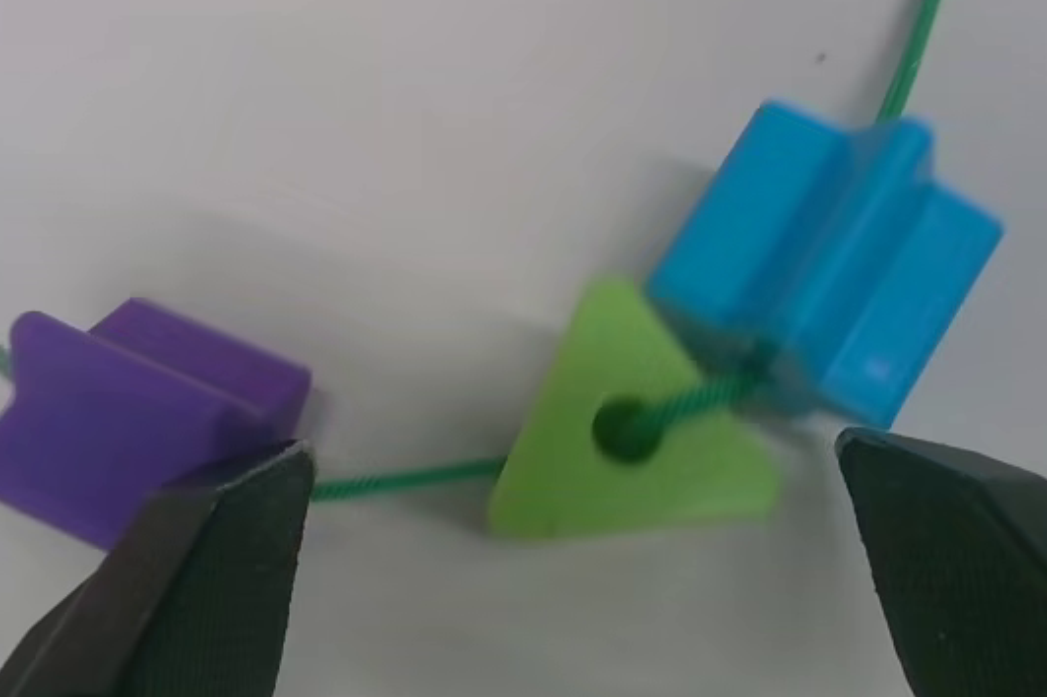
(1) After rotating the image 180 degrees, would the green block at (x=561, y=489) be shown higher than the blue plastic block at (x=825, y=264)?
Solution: yes
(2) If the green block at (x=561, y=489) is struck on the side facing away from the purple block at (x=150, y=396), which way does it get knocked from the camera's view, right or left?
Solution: left
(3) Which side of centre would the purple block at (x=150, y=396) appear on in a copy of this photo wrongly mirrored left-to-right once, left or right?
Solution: right
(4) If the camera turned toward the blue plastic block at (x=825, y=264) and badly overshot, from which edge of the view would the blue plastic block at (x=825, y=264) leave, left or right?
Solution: left
